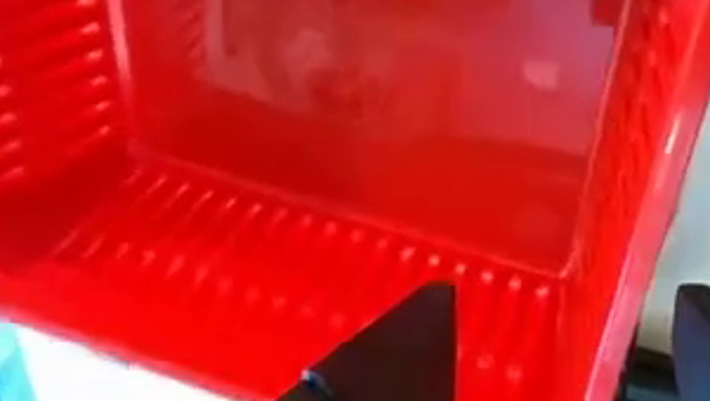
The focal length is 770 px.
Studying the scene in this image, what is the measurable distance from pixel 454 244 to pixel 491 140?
40 mm

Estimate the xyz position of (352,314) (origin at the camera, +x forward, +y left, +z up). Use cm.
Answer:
(22.5, 0.0, -3.3)

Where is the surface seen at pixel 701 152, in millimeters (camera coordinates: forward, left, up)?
(211, -102, 14)

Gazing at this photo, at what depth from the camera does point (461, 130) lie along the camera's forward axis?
0.220 metres

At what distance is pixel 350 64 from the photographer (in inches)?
8.86

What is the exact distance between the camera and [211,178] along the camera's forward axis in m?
0.264

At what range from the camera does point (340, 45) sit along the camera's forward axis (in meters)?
0.223

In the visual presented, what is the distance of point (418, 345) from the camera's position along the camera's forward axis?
8.3cm

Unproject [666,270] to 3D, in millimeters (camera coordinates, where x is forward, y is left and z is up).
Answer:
(237, -101, -23)

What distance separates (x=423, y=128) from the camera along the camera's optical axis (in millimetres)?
225

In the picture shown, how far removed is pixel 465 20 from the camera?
0.663 ft

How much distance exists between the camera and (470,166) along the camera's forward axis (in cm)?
22.5

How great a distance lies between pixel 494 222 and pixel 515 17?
6.6 centimetres

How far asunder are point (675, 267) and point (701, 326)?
0.161 m

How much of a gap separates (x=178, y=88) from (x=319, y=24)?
0.055 m

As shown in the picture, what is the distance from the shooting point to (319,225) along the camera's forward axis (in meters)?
0.250

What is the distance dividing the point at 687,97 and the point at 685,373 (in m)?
0.043
